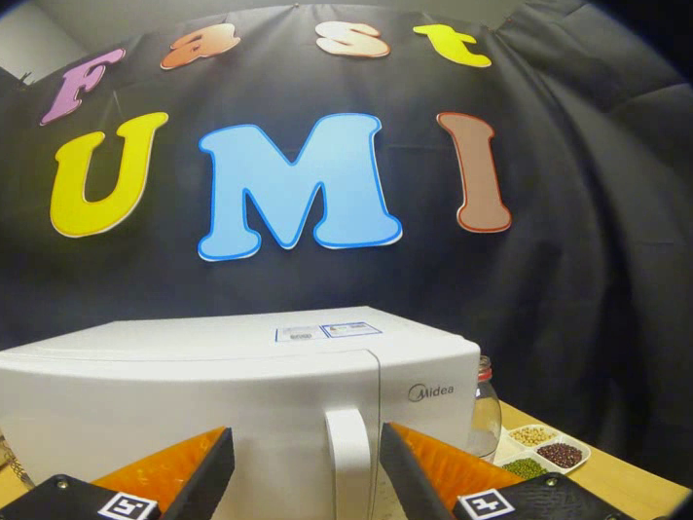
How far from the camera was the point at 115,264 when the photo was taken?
1.562 feet

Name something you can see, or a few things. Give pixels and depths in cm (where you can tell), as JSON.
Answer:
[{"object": "clear glass jar", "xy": [485, 414]}, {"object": "white microwave", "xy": [222, 409], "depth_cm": 14.8}, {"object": "small divided tray", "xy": [544, 453], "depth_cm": 29.7}]

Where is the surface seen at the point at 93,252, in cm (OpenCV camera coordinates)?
(-47.5, -3.7, 47.1)

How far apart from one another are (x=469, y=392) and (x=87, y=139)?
858 mm

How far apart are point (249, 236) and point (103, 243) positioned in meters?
0.295

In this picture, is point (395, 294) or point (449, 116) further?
point (449, 116)

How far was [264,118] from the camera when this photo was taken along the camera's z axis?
55.8cm

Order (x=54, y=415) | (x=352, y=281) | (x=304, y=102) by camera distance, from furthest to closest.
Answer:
1. (x=304, y=102)
2. (x=352, y=281)
3. (x=54, y=415)

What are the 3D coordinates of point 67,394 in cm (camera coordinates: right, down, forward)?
(-18.1, 9.4, 12.9)

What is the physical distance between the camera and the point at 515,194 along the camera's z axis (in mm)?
610

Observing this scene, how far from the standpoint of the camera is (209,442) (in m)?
0.110

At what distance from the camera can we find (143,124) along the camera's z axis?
0.526 meters

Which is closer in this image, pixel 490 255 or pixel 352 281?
pixel 352 281

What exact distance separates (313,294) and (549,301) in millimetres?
499

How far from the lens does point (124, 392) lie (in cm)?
13.9

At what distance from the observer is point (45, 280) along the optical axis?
1.461ft

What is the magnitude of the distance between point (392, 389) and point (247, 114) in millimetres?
614

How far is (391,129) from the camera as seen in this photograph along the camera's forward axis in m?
0.582
